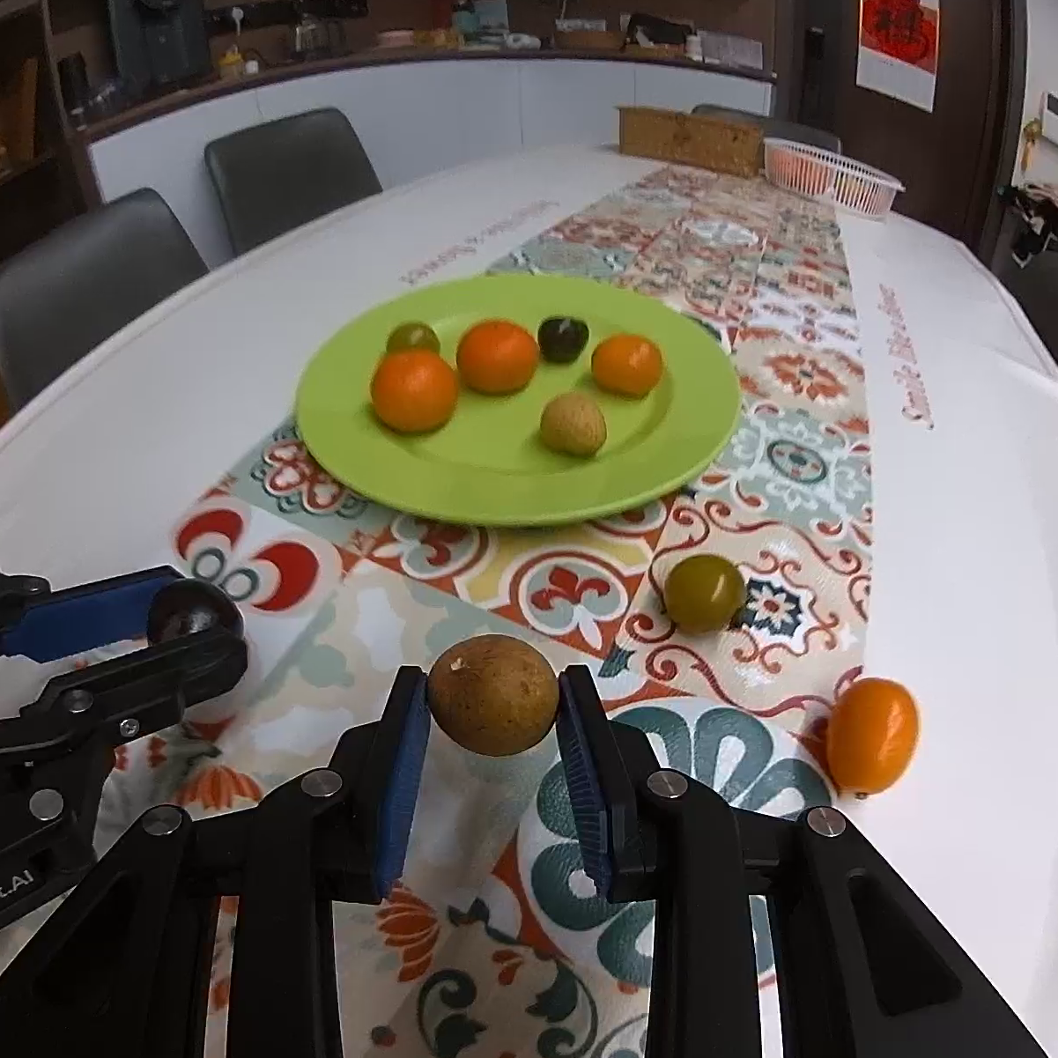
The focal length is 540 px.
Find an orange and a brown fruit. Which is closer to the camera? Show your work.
Orange: pixel (496, 355), depth ~ 24.7 cm
Brown fruit: pixel (492, 692), depth ~ 10.2 cm
Depths: 10.2 < 24.7
Answer: brown fruit
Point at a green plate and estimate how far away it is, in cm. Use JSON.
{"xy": [486, 466], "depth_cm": 22.9}
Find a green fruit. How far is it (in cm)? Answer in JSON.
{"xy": [706, 589], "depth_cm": 16.4}
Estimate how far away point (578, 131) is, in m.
1.548
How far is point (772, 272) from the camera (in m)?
0.395
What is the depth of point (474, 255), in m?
0.419
